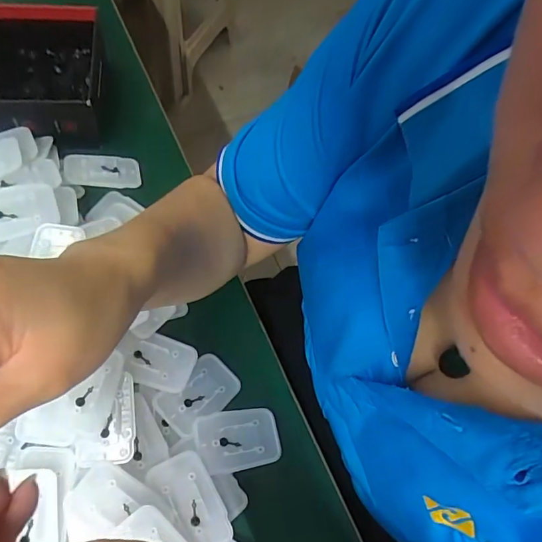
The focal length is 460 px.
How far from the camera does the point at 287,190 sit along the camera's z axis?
31.6 cm

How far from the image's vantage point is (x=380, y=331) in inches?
10.85

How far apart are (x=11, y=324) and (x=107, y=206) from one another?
0.30 meters

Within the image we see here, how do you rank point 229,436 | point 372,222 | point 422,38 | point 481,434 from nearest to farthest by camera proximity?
1. point 481,434
2. point 422,38
3. point 372,222
4. point 229,436

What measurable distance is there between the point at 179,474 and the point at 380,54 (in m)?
0.29

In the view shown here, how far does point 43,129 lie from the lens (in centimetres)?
43.5

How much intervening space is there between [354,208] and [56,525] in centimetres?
29.0

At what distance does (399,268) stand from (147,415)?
0.735ft

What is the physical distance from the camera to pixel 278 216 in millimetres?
331

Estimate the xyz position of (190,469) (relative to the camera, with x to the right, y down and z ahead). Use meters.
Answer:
(-0.058, 0.146, 0.324)

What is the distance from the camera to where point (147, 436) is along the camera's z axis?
0.34 m

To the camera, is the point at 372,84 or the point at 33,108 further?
the point at 33,108

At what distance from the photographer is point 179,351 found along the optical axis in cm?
37.0

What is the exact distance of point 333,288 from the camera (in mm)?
309

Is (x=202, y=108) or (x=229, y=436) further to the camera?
(x=202, y=108)

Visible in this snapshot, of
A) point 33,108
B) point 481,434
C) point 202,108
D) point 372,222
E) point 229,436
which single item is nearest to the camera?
point 481,434

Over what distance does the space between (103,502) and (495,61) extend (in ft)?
1.09

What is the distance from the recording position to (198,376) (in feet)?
1.21

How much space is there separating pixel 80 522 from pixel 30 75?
445 mm

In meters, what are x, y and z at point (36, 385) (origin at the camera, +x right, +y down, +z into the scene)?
(-0.083, 0.040, 0.153)

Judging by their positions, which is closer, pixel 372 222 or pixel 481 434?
pixel 481 434

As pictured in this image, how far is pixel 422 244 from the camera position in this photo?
0.718 ft

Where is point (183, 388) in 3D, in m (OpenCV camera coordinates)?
(-0.070, 0.094, 0.357)
